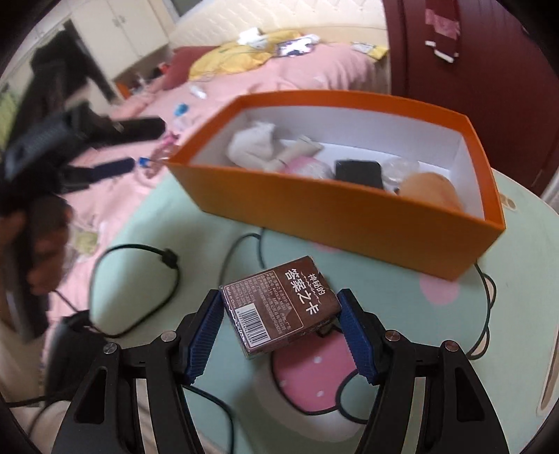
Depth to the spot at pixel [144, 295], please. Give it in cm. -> Approximately 17.0 centimeters
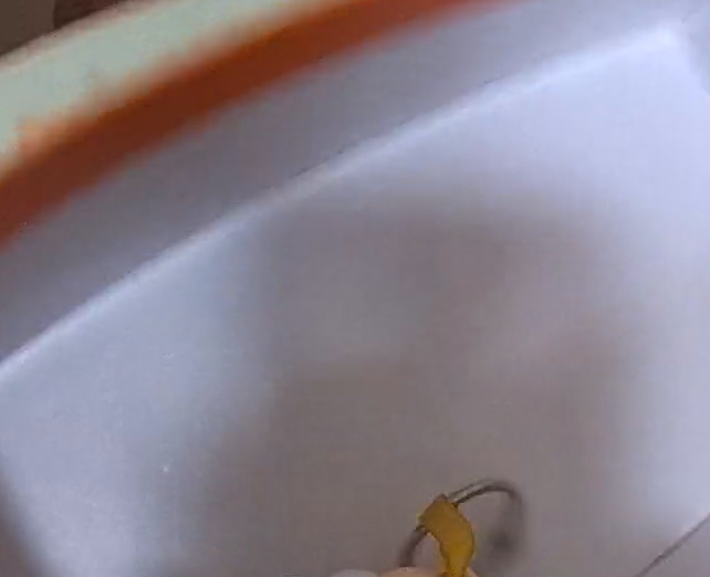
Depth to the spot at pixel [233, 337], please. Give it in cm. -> Approximately 14.5 centimeters
